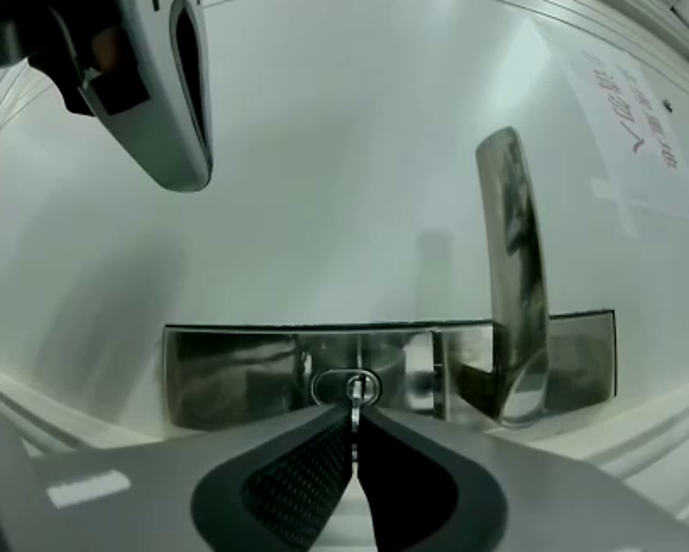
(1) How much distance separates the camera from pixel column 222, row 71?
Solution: 0.201 m
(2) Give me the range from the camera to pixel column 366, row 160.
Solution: 0.171 m
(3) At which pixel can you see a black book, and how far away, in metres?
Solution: not in the image
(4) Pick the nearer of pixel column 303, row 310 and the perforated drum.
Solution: not visible
